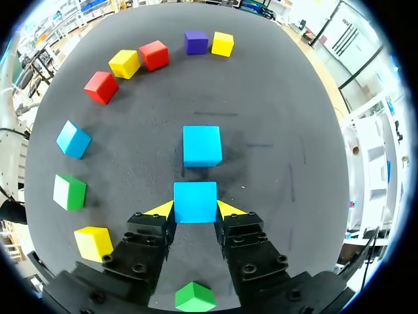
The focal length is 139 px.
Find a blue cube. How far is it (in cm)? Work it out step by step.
Position in the image: (194, 202)
Edge pixels: (173, 202), (217, 202)
Size in the image = 217 - 173 = 44 px
True size ≈ 3.0 cm
Depth = focal length * true size / size in the image = 139 * 3.0 / 44 = 9.5 cm
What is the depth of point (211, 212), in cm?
9.1
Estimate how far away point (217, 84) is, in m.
0.162
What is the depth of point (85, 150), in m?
0.122
